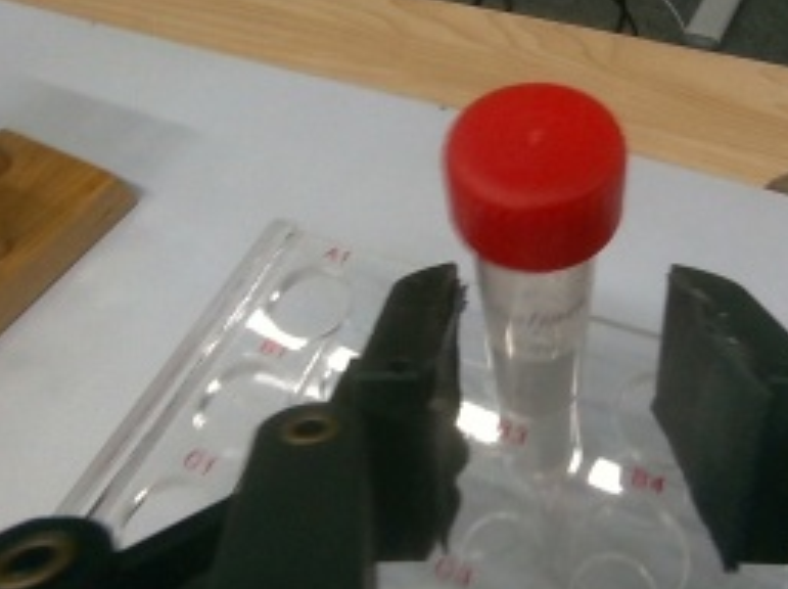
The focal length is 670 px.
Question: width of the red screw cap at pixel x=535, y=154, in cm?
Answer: approximately 2.0cm

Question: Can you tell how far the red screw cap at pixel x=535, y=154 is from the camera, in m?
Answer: approximately 0.072m

